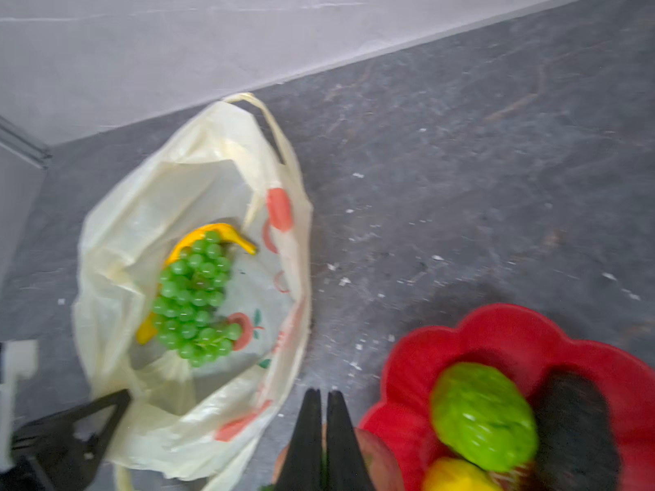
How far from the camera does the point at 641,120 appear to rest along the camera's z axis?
325mm

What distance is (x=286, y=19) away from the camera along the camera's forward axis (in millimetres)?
432

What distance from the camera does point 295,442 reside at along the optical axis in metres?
0.069

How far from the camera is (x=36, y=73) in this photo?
475 millimetres

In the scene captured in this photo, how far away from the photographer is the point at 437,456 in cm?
26.1

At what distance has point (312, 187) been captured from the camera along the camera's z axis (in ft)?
1.301

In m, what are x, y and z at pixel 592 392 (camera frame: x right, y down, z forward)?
(0.205, 0.106, 0.214)

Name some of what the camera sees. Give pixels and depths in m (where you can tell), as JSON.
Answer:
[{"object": "blurred reddish fruit", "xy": [379, 463]}, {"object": "yellow banana", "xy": [223, 232], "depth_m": 0.375}]

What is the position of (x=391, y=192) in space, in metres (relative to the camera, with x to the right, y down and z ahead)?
(0.084, -0.066, 0.365)

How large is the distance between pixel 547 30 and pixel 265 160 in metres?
0.456

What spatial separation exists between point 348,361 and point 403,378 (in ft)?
0.219

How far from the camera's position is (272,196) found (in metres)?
0.262

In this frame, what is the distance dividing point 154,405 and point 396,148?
0.434m

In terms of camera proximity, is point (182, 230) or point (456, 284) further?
point (182, 230)

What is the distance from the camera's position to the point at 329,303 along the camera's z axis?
33.3 cm

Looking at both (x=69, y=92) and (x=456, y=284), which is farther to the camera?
(x=69, y=92)

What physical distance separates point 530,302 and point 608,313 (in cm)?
6.6

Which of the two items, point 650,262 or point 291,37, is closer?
point 650,262
